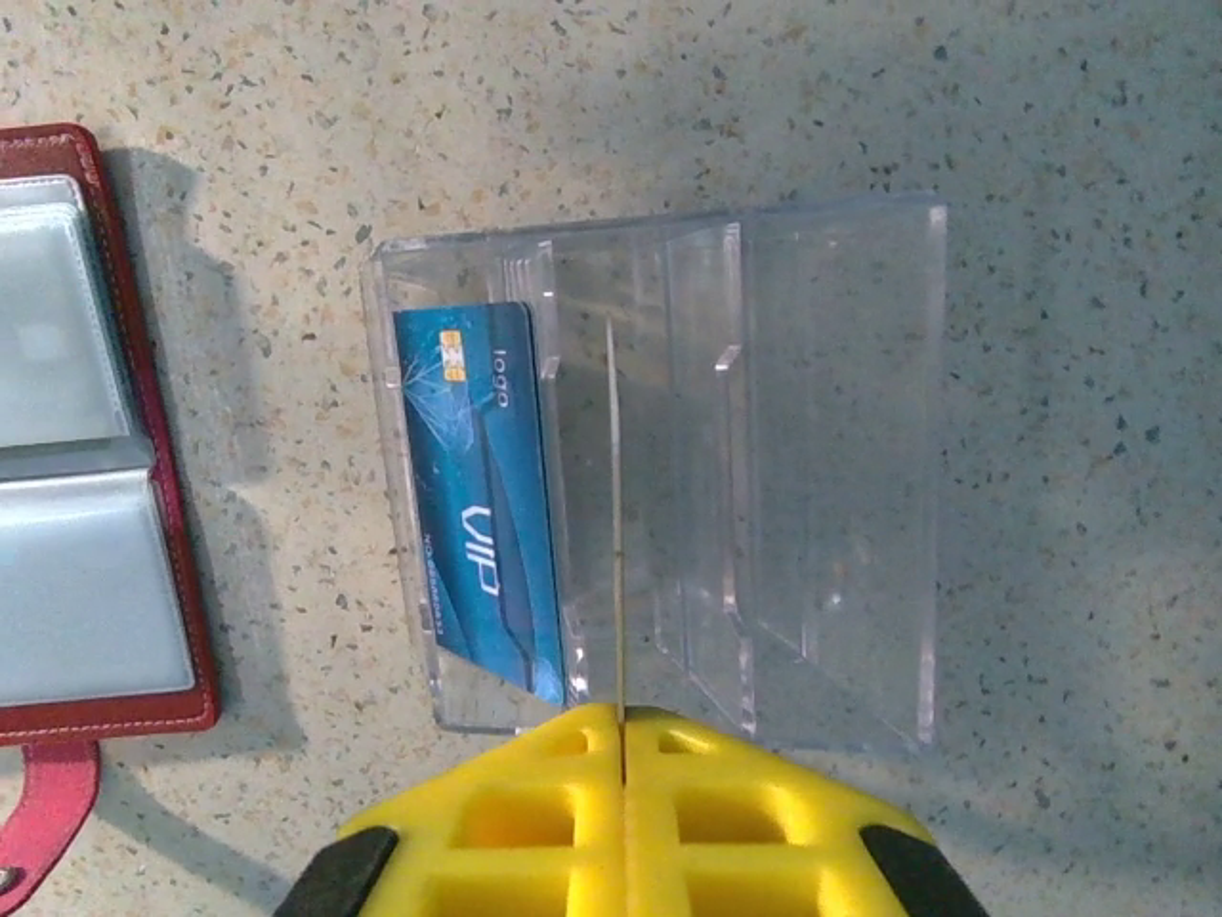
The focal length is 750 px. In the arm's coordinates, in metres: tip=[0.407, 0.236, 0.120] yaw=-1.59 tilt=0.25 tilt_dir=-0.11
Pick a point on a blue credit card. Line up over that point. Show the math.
Blue credit card: pixel (464, 354)
Where the gripper would land: (614, 516)
Offset right in the picture ≈ -0.030 m
Offset up in the picture ≈ 0.044 m
Picture right, in the arm's axes = (cos(yaw), sin(yaw)) = (cos(-1.59), sin(-1.59)) = (-0.019, -1.000)
Picture up, in the arm's axes = (-sin(yaw), cos(yaw)) = (1.000, -0.019)
Move = offset right · picture right + offset up · picture up = -0.030 · (-0.019, -1.000) + 0.044 · (1.000, -0.019) = (0.045, 0.029) m
Target = tip + move = (0.407, 0.236) + (0.045, 0.029) = (0.452, 0.265) m
Distance to move = √(0.045² + 0.029²) = 0.054 m
Lined up already (within 0.02 m)? 0.054 ≥ 0.02, so no
